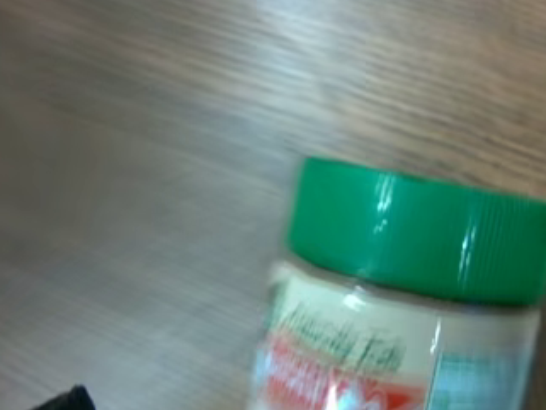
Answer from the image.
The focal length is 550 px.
[request] How much more remote from the camera is the point at (x=512, y=99) than the point at (x=448, y=205)?
1: 6.6 in
2: 2.0 in
3: 3.6 in
4: 12.0 in
[reply] 2
[request] In this picture, how far from the camera is the point at (x=354, y=240)?
1: 2.7 in
2: 8.1 in
3: 4.7 in
4: 14.0 in
[reply] 3
[request] Please report the distance between the lens and the point at (x=70, y=72).
1: 4.1 in
2: 9.0 in
3: 1.9 in
[reply] 2
[request] Is it the case that the point at (x=453, y=60) is closer to the camera than the point at (x=230, y=28)?
1: No
2: Yes
[reply] 2
[request] Depth of the point at (x=524, y=104) from the viewer?
1: 6.4 in
2: 3.7 in
[reply] 1
[request] Using depth, how far is the point at (x=453, y=60) from the point at (x=354, y=240)?
1: 3.4 in
2: 2.1 in
[reply] 1
[request] how far away is the point at (x=70, y=72) from the point at (x=512, y=99)
1: 21.7 in
2: 6.6 in
3: 11.9 in
4: 39.4 in
[reply] 2
